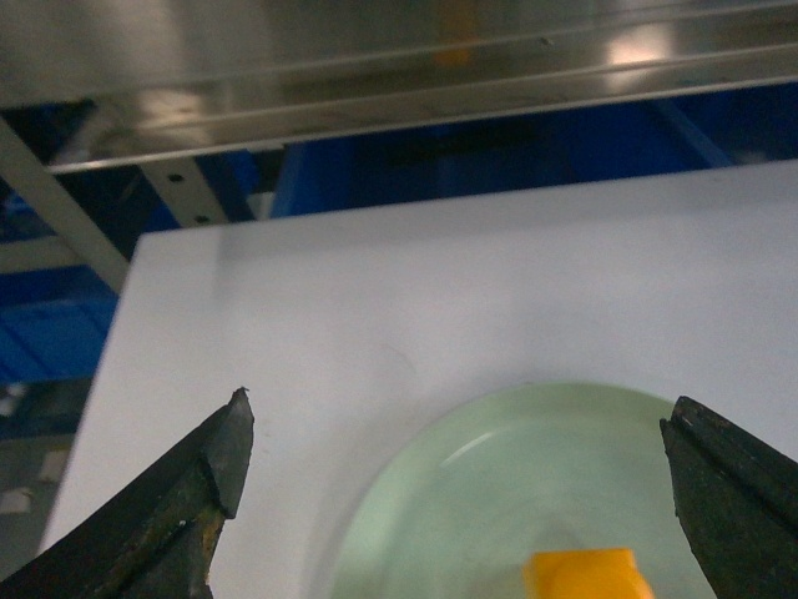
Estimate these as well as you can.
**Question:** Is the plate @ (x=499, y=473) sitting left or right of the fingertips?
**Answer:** Right, as far as I can tell.

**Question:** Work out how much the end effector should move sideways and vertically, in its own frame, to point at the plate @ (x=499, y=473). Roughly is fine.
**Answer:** Move 3 cm right and 9 cm down.

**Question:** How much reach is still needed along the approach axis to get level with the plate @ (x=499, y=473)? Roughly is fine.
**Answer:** 7 cm more.

